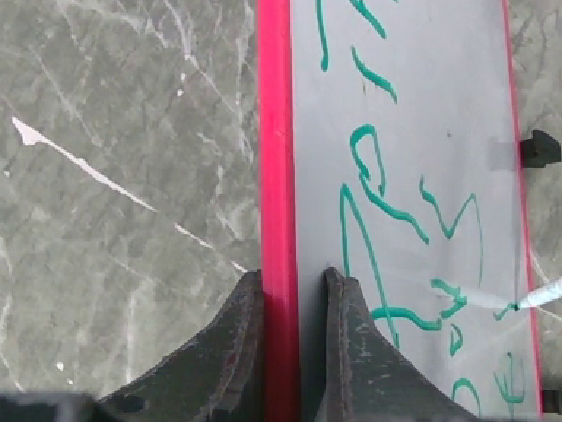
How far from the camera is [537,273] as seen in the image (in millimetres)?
382

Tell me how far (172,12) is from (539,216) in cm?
26.5

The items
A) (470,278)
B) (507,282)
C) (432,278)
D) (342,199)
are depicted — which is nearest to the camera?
(342,199)

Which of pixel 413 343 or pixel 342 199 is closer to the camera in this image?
pixel 342 199

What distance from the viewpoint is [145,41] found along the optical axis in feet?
1.304

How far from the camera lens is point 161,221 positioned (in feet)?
1.234

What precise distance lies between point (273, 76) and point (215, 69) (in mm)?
270

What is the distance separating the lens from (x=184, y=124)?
388 mm

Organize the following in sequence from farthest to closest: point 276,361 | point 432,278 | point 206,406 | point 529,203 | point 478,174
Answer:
point 529,203, point 478,174, point 432,278, point 276,361, point 206,406

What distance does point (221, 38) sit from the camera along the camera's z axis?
1.313ft

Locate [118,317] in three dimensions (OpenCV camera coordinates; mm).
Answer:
(-91, 60, 365)

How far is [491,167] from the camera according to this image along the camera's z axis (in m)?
0.300

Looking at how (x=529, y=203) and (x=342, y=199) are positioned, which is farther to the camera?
(x=529, y=203)

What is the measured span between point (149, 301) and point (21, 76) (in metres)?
0.156

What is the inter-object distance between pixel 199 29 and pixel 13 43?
0.111 metres

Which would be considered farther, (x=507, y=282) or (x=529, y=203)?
(x=529, y=203)

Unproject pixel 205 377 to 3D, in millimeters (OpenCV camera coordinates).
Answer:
(-10, 23, 88)

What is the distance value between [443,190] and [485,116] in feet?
0.314

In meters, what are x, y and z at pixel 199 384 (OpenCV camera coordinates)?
(-0.011, 0.023, 0.086)

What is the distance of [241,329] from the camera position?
4.28 inches

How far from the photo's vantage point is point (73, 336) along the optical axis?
361 mm

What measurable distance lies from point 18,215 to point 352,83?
26.9 centimetres

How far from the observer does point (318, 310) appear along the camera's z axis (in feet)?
0.447
